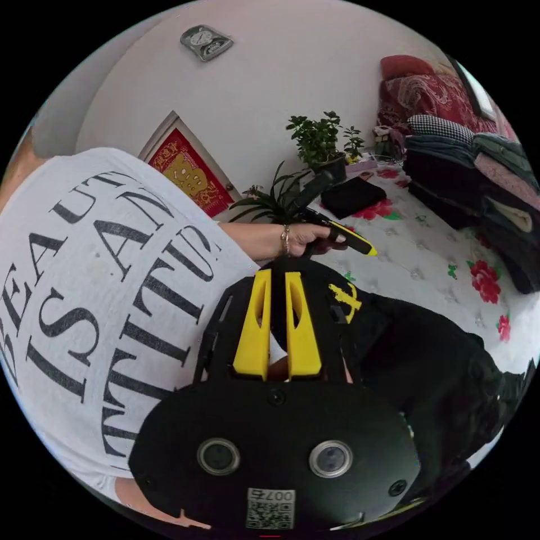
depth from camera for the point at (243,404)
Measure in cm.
4.2

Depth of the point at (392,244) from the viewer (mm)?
403

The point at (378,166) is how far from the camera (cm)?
69.2

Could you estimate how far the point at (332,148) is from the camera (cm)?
62.2

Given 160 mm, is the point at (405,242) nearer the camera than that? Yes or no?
no

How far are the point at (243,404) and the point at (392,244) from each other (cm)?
55.0

